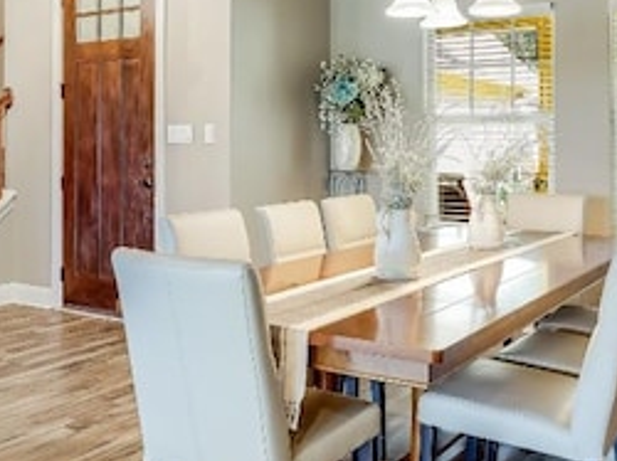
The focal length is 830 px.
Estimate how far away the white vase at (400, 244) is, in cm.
279.1
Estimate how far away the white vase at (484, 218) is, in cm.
359.4
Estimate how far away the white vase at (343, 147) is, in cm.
567.2
